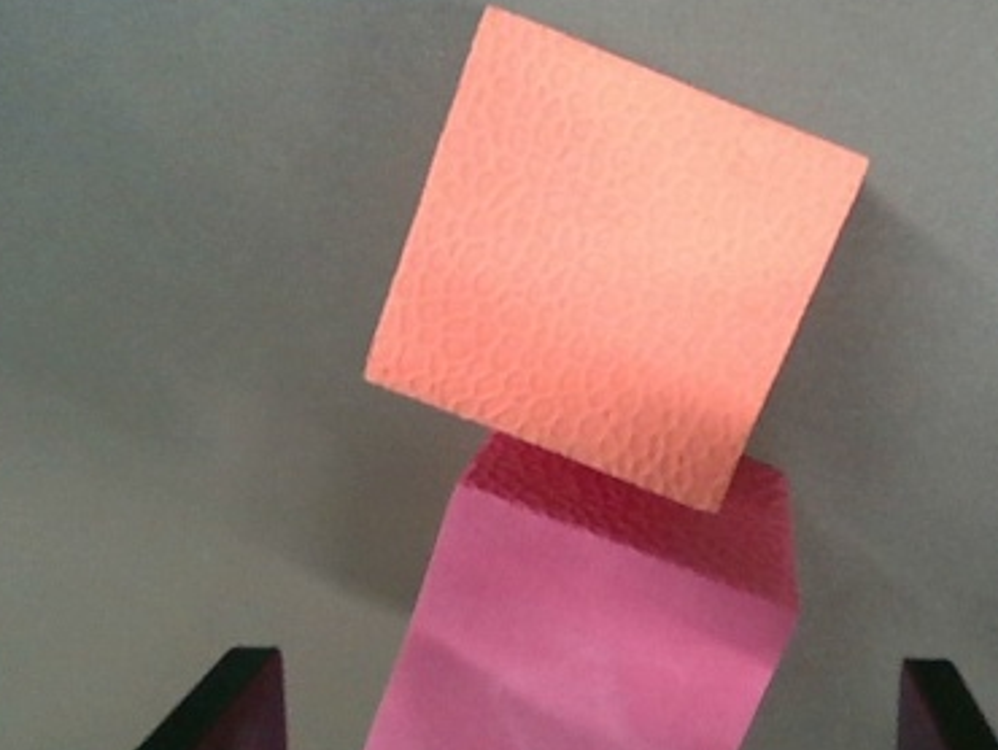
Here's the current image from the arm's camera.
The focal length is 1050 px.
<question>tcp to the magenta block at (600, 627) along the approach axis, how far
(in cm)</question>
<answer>0.8 cm from the fingertips.</answer>
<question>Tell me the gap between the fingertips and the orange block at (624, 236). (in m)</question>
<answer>I'd put it at 0.075 m.</answer>
